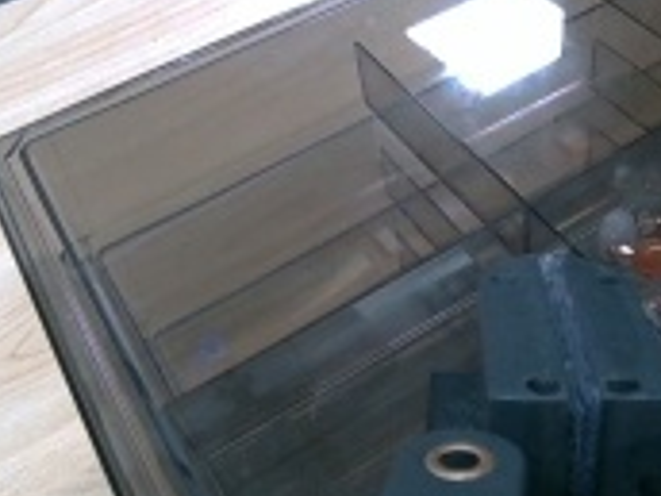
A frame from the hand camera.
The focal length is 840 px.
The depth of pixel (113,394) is 125 millimeters.
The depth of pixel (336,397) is 216 millimeters.
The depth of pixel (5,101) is 347 millimeters.
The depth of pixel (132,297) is 204 millimeters.
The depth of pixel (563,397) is 78 millimeters.
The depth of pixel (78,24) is 373 millimeters.
